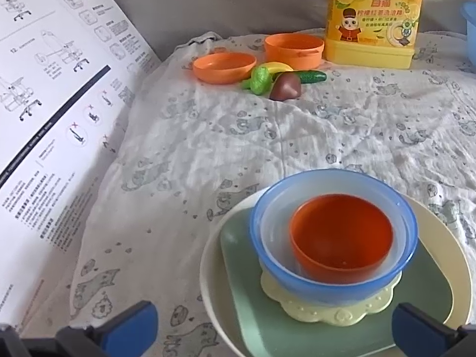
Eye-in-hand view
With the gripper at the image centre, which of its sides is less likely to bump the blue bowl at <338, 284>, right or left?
left

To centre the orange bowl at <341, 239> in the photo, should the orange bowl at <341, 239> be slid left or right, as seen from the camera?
left

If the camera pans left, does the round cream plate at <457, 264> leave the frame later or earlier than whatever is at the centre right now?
earlier

